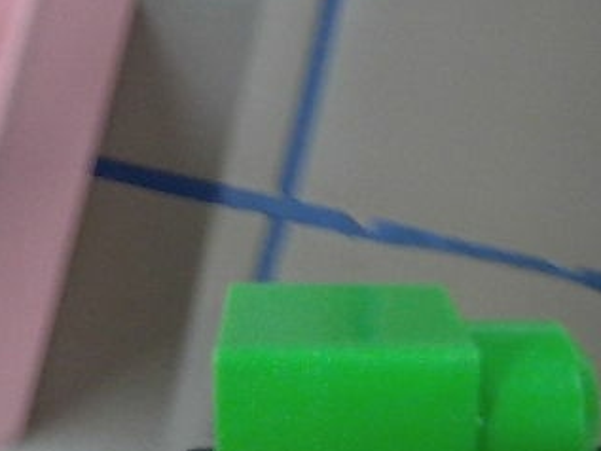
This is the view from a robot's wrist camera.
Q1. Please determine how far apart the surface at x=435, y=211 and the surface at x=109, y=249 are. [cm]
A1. 14.7 cm

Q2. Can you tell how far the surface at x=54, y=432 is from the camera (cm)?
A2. 39.0 cm

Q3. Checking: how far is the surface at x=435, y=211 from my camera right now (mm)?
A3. 384 mm

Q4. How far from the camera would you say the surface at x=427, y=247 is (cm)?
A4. 38.2 cm

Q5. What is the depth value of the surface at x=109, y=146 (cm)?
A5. 41.0 cm

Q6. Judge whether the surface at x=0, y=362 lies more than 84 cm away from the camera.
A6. no

